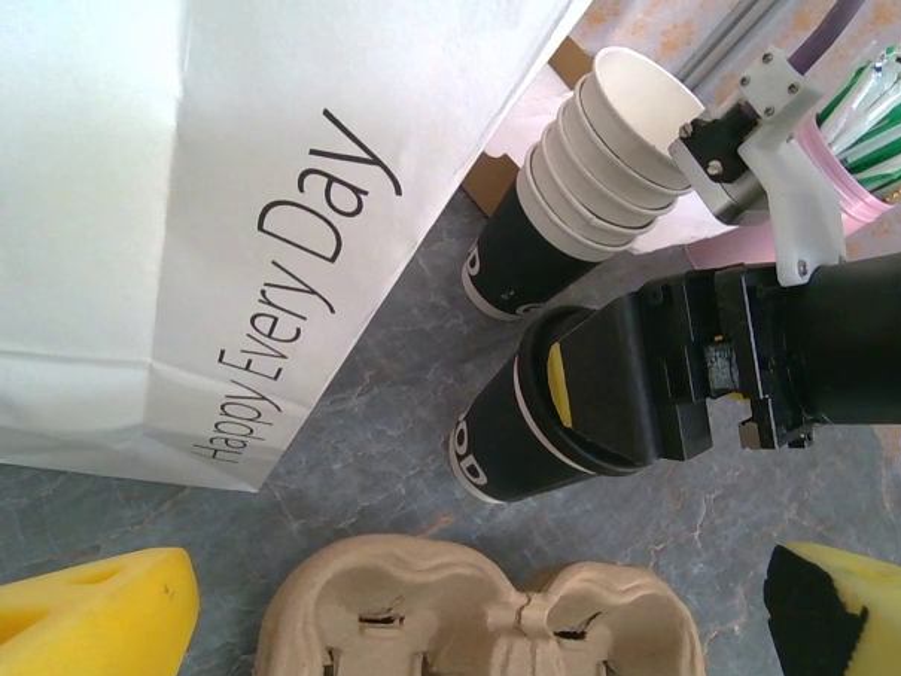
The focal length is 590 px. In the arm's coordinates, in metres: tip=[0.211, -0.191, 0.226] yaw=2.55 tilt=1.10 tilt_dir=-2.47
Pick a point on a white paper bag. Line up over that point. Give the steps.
White paper bag: pixel (149, 224)
Where the gripper would land: (253, 661)
Error right in the picture ≈ -0.067 m
Error up in the picture ≈ 0.079 m
Picture right, in the arm's axes = (cos(yaw), sin(yaw)) = (cos(2.55), sin(2.55)) = (-0.830, 0.558)
Picture up, in the arm's axes = (-sin(yaw), cos(yaw)) = (-0.558, -0.830)
Move = error right × picture right + error up × picture up = -0.067 × (-0.830, 0.558) + 0.079 × (-0.558, -0.830) = (0.012, -0.103) m
Goal = tip + move = (0.211, -0.191) + (0.012, -0.103) = (0.223, -0.294) m
Length of the move = √(0.012² + (-0.103)²) = 0.104 m
Already lined up (within 0.02 m)? 0.104 ≥ 0.02, so no
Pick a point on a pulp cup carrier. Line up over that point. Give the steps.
Pulp cup carrier: pixel (313, 596)
Where the gripper would land: (253, 661)
Error right in the picture ≈ 0.016 m
Error up in the picture ≈ 0.021 m
Picture right, in the arm's axes = (cos(yaw), sin(yaw)) = (cos(2.55), sin(2.55)) = (-0.830, 0.558)
Picture up, in the arm's axes = (-sin(yaw), cos(yaw)) = (-0.558, -0.830)
Move = error right × picture right + error up × picture up = 0.016 × (-0.830, 0.558) + 0.021 × (-0.558, -0.830) = (-0.025, -0.009) m
Goal = tip + move = (0.211, -0.191) + (-0.025, -0.009) = (0.186, -0.200) m
Length of the move = √((-0.025)² + (-0.009)²) = 0.027 m
Already lined up (within 0.02 m)? 0.027 ≥ 0.02, so no
